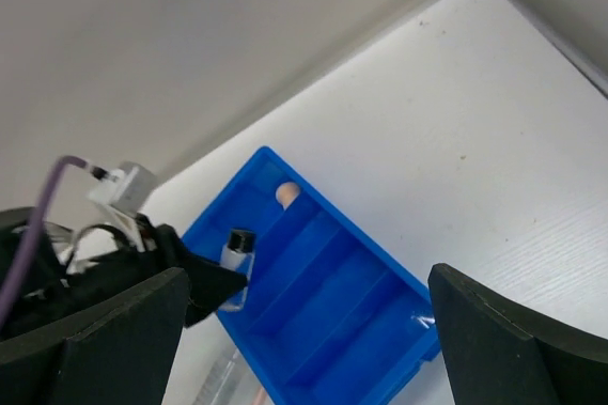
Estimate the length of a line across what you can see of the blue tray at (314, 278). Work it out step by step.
Physical span ~ 19.2 cm
Edges: (247, 360), (364, 234)
Span in pixels = sqrt((364 - 247)**2 + (360 - 234)**2) = 172 px
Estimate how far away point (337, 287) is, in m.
0.541
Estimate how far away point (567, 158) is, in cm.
47.6
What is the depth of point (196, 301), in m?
0.403
